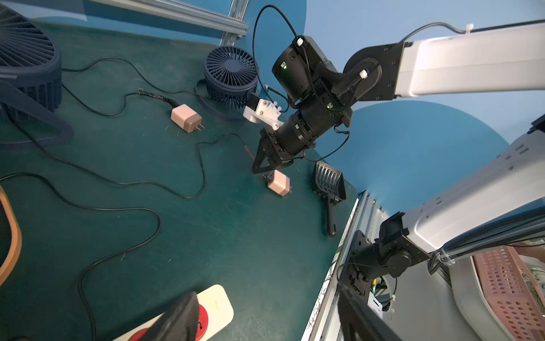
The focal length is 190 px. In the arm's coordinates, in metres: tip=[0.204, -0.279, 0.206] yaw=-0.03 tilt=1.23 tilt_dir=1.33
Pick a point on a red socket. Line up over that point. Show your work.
Red socket: pixel (204, 320)
Spot straight below the gripper: (184, 327)
Offset right in the image ≈ 0.014 m
Offset up in the image ≈ 0.003 m
Image right, in the arm's axes = (cos(yaw), sin(yaw)) = (cos(-0.03), sin(-0.03)) = (1.000, -0.030)
Image up, in the arm's axes = (-sin(yaw), cos(yaw)) = (0.030, 1.000)
Move = offset right · image right + offset up · image up = 0.014 · (1.000, -0.030) + 0.003 · (0.030, 1.000) = (0.014, 0.003) m
Goal = tip + move = (0.204, -0.279) + (0.014, 0.003) = (0.218, -0.276) m
Distance to move = √(0.014² + 0.003²) = 0.014 m
Lined up to begin with (within 0.02 m)? 0.014 < 0.02, so yes
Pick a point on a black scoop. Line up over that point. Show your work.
Black scoop: pixel (328, 180)
Spot straight below the gripper: (184, 327)
Offset right in the image ≈ 0.276 m
Offset up in the image ≈ 0.303 m
Image right, in the arm's axes = (cos(yaw), sin(yaw)) = (cos(-0.03), sin(-0.03)) = (1.000, -0.030)
Image up, in the arm's axes = (-sin(yaw), cos(yaw)) = (0.030, 1.000)
Move = offset right · image right + offset up · image up = 0.276 · (1.000, -0.030) + 0.303 · (0.030, 1.000) = (0.285, 0.295) m
Goal = tip + move = (0.204, -0.279) + (0.285, 0.295) = (0.489, 0.016) m
Distance to move = √(0.285² + 0.295²) = 0.410 m
Lined up to begin with (within 0.02 m)? 0.410 ≥ 0.02, so no
